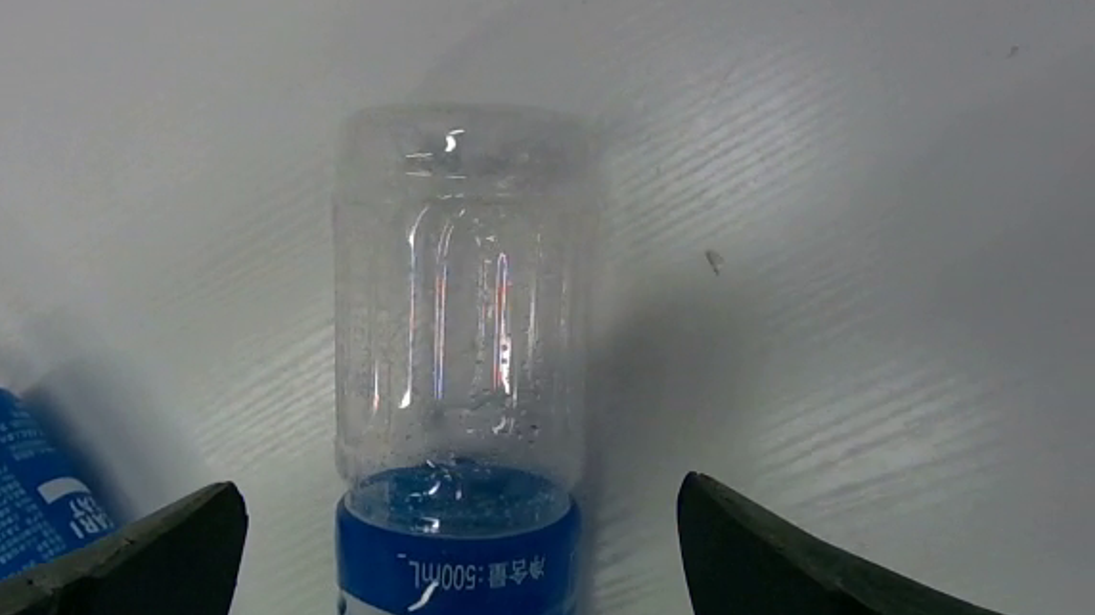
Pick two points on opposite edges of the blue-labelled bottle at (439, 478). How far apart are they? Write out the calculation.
Physical span ≈ 7.3 cm
Opposite edges: (347, 478), (577, 478)
Apparent span = 577 - 347 = 230 px
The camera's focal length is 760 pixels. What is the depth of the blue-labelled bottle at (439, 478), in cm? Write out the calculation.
Depth = focal length * physical span / apparent span = 760 * 7.3 / 230 = 24.1 cm
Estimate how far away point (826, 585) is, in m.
0.09
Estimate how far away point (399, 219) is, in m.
0.23
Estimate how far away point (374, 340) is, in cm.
23.3
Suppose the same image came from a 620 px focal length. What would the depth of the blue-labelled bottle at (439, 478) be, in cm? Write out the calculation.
Depth = focal length * physical span / apparent span = 620 * 7.3 / 230 = 19.7 cm
